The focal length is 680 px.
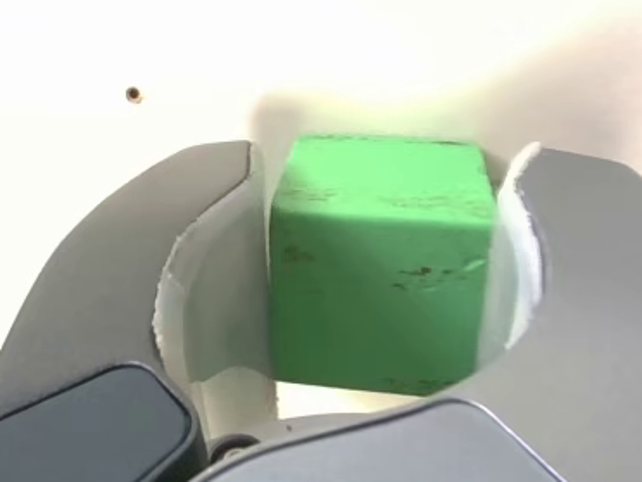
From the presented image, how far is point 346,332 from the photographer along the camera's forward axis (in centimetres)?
12.6

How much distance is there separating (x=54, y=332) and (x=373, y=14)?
0.092 m

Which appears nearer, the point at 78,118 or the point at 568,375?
the point at 568,375

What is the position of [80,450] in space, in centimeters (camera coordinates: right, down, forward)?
(-2.4, 2.1, 6.5)

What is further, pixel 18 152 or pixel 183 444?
pixel 18 152

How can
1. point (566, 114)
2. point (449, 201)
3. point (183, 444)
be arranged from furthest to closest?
point (566, 114) → point (449, 201) → point (183, 444)

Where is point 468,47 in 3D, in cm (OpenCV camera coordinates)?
(3.0, -3.9, 13.8)

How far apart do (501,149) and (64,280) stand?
0.098m

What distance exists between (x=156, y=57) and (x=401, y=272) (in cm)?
7.4

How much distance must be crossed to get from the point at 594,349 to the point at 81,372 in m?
0.053

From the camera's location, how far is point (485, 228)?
11.5cm

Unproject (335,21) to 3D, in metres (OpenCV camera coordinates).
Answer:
(0.003, -0.046, 0.139)

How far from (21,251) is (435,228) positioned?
0.391ft

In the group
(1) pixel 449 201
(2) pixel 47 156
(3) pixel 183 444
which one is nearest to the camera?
(3) pixel 183 444

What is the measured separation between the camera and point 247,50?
14.4 centimetres

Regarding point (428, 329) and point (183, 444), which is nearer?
point (183, 444)

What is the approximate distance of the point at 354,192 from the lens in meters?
0.123

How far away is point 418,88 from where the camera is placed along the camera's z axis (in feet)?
0.471

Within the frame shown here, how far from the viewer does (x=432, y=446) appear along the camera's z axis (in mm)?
61

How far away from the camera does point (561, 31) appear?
13.5cm

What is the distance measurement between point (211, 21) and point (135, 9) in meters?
0.017

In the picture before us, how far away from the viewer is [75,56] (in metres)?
0.149

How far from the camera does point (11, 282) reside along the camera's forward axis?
7.27 inches
